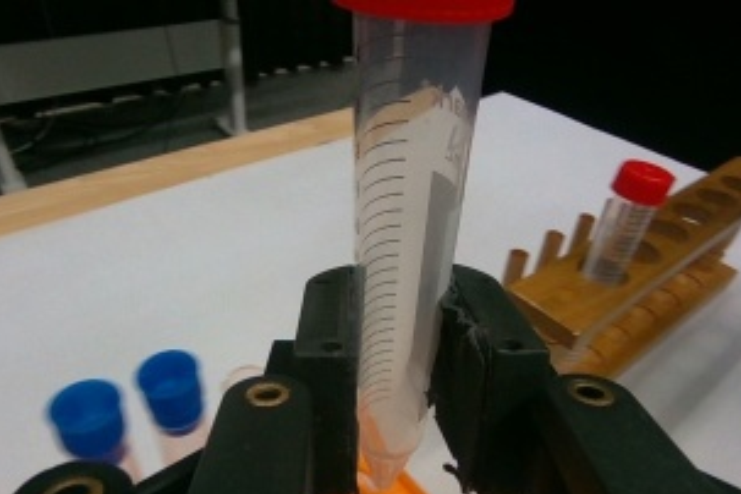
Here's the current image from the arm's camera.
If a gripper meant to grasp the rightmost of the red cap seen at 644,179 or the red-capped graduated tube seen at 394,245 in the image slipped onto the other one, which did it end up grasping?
The red-capped graduated tube.
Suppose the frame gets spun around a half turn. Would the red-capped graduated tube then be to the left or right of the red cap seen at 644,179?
Right.
